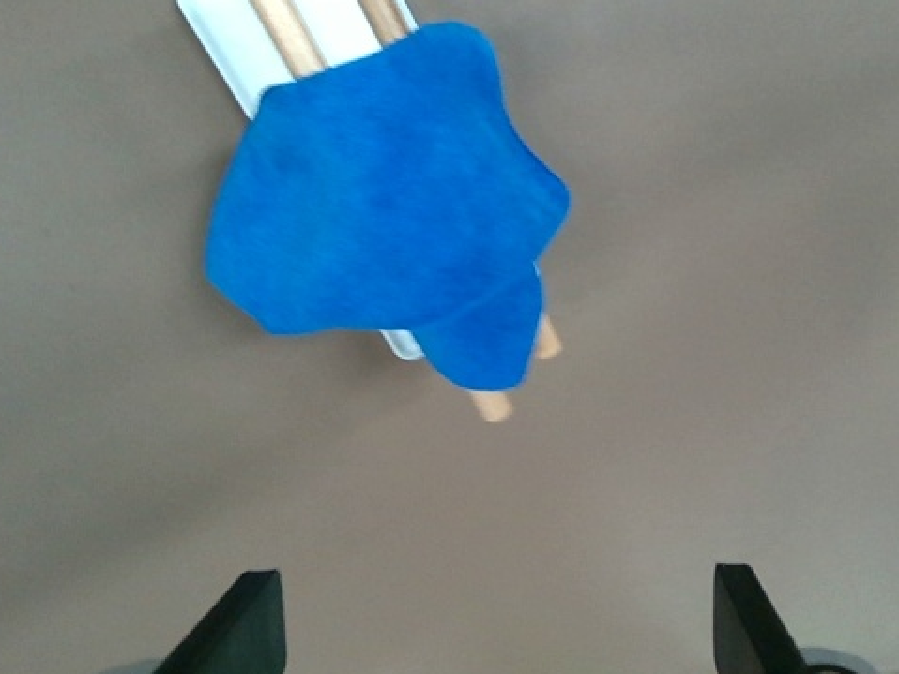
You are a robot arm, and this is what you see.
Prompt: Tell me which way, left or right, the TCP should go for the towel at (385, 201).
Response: left

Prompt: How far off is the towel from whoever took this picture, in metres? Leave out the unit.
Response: 0.297

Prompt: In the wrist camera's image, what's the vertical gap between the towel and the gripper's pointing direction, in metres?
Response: up: 0.092

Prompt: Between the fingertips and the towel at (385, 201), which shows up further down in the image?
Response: the fingertips

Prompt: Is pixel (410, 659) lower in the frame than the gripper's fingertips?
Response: yes

